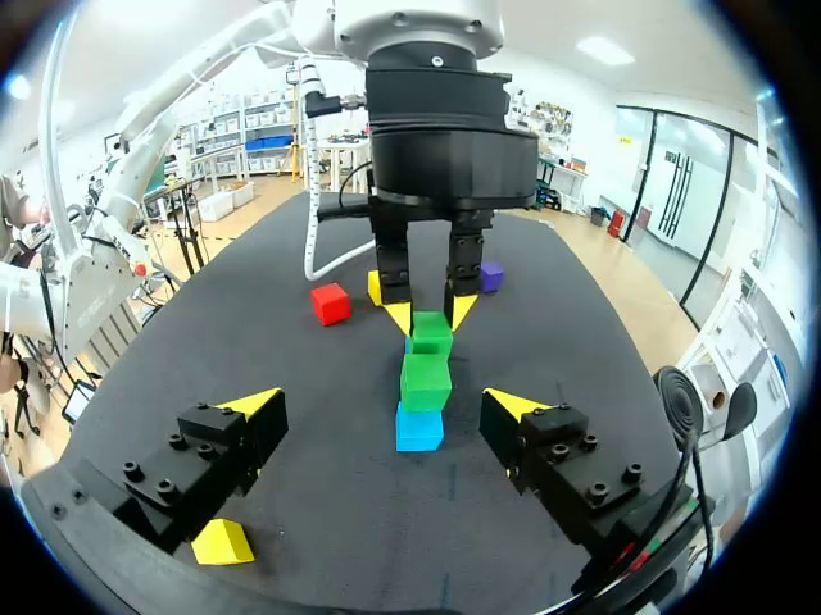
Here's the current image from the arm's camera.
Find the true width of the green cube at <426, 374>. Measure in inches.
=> around 1.3in
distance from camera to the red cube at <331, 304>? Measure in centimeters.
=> around 27.4cm
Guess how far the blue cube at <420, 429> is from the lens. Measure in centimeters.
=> around 16.9cm
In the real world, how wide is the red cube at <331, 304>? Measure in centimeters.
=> around 3.6cm
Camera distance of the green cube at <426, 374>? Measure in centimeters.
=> around 17.3cm
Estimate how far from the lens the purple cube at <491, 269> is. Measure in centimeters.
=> around 34.5cm
